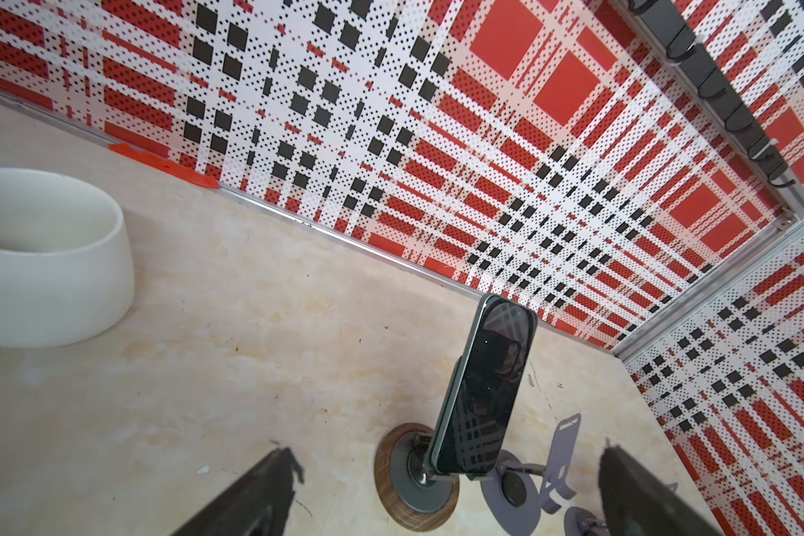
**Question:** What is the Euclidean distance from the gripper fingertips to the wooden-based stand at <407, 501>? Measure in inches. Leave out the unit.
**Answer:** 9.4

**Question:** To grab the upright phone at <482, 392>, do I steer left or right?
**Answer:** right

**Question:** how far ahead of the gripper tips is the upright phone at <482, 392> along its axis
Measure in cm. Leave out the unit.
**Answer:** 14.5

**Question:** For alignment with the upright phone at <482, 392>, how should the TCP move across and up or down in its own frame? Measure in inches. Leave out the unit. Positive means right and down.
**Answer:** (1.3, 4.5)

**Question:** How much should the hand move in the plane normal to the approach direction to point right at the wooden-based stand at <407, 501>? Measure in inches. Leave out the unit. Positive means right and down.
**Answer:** (-1.3, 8.2)

